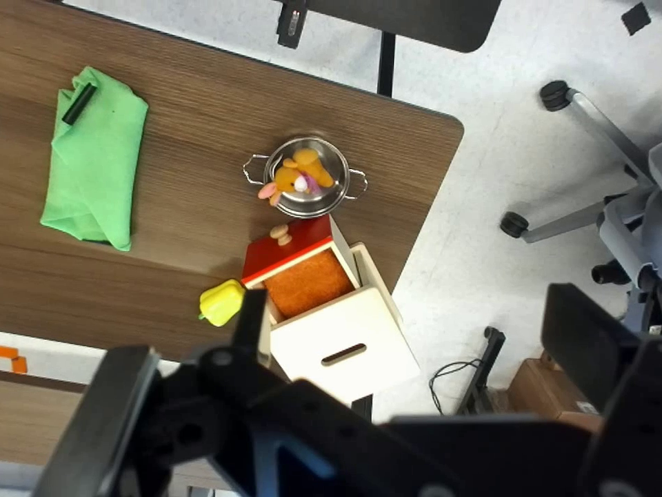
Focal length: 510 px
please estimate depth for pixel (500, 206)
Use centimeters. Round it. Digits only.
145

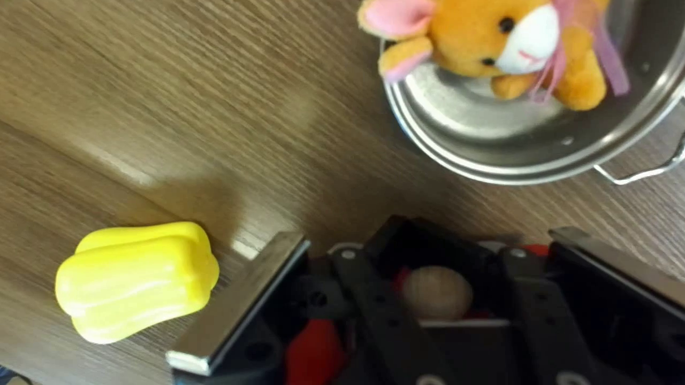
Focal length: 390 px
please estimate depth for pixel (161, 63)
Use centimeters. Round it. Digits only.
16

